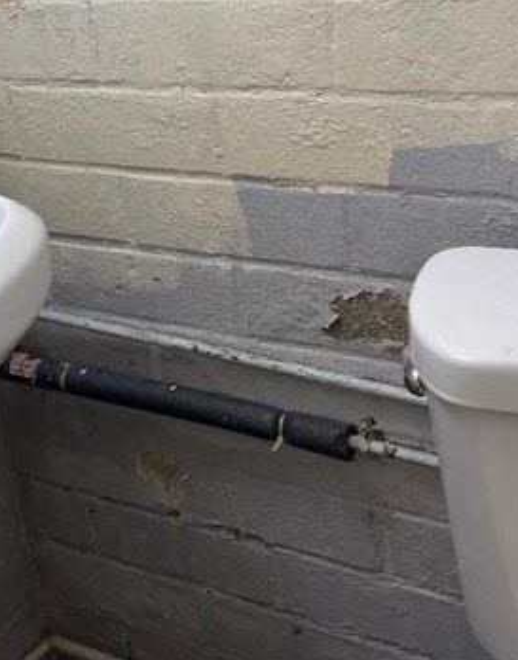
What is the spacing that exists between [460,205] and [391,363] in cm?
21

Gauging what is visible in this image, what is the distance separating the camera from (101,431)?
4.93ft

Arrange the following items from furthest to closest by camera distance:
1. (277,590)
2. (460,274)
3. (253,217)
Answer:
(277,590), (253,217), (460,274)

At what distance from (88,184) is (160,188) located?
0.34ft

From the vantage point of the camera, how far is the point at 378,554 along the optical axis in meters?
1.34

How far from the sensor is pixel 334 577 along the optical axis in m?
1.39

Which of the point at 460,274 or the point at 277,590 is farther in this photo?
the point at 277,590

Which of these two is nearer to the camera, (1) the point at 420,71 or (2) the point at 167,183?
(1) the point at 420,71

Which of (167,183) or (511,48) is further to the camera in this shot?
(167,183)

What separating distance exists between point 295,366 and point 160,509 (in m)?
0.35

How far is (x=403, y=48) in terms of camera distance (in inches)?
41.8

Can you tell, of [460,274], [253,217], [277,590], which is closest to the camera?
[460,274]

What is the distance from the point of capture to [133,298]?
4.50 feet

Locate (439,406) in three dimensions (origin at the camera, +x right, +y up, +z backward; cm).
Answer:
(15, -7, -97)

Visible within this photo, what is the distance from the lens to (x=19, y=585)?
168 centimetres

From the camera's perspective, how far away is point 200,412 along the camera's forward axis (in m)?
1.30

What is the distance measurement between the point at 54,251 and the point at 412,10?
0.58m

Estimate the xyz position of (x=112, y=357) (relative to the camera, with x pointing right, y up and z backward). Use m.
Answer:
(-0.19, -0.04, -1.43)

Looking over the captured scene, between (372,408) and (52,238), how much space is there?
0.46m

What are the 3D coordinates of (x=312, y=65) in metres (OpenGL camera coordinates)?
(0.05, 0.27, -1.12)

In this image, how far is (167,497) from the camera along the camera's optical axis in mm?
1486

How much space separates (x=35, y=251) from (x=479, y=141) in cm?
43

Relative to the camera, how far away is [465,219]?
3.64ft
